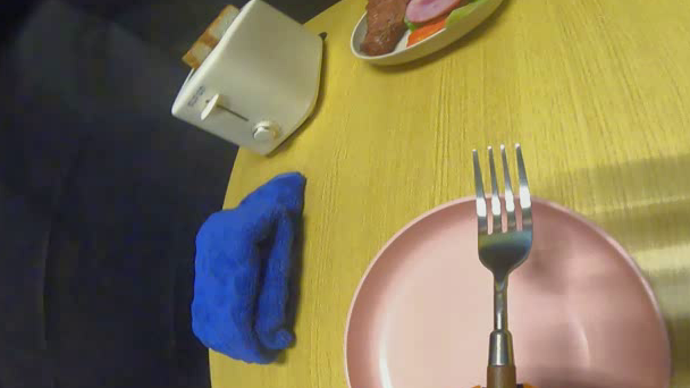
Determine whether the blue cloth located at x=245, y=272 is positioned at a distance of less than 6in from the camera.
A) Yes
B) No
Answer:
B
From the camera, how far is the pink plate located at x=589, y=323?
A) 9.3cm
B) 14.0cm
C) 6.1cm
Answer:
B
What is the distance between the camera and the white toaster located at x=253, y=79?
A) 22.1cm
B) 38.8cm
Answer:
B
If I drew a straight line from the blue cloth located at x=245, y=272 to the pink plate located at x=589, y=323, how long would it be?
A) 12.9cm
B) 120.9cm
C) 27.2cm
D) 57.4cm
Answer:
C
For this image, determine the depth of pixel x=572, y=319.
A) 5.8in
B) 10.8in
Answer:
A
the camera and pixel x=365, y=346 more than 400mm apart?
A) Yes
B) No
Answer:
B
